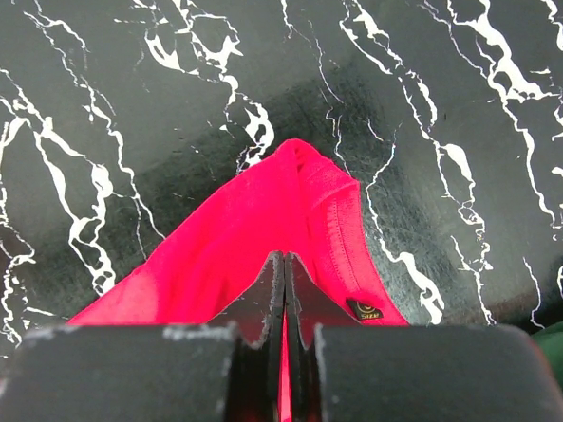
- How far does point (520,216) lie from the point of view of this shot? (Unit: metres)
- In camera coordinates, point (520,216) has a depth of 0.230 metres.
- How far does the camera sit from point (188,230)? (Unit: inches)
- Point (188,230) has a depth from the camera of 8.9 inches.
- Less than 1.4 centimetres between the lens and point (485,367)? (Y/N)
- N.
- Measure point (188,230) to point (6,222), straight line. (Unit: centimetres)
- A string stretched from point (188,230) to point (6,222) would measure 12.3 centimetres.
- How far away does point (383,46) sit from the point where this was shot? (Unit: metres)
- The z-distance from the camera to point (383,46) is 0.225 metres.
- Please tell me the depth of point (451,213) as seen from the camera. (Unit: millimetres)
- In this image, the depth of point (451,213) is roughly 231 millimetres.
